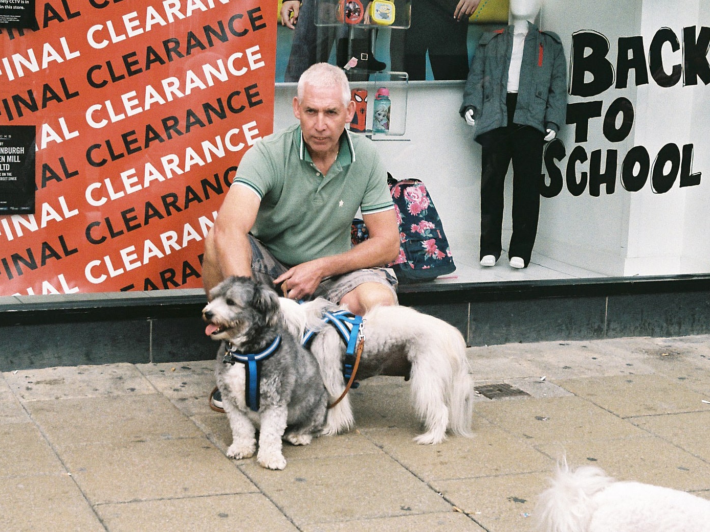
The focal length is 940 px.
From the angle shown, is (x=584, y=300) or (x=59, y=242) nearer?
(x=59, y=242)

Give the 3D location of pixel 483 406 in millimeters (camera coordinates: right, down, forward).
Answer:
(637, 694, 4666)

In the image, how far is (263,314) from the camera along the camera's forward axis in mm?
3634

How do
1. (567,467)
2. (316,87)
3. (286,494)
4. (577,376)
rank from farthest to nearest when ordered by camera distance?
(577,376) → (316,87) → (286,494) → (567,467)

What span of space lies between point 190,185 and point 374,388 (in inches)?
60.9

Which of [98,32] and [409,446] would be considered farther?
[98,32]

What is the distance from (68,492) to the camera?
3417mm

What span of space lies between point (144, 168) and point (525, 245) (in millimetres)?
2614

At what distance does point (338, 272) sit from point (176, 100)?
58.8 inches

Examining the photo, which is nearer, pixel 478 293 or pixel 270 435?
pixel 270 435

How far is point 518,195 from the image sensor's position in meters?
6.43

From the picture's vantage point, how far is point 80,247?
507 cm

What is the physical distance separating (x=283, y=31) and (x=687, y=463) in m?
3.14

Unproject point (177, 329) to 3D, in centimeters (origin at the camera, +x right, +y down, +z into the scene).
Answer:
(-97, 35, 514)

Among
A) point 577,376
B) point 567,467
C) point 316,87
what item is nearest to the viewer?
point 567,467

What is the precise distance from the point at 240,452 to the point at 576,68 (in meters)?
3.76

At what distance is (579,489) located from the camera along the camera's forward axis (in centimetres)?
228

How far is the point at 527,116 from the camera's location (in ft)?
20.4

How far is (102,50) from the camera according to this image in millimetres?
4946

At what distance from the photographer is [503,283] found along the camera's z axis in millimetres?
5883

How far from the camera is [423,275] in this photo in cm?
584

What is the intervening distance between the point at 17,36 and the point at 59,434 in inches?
81.6

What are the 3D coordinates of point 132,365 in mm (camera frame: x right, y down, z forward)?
(-1196, 535, 5041)
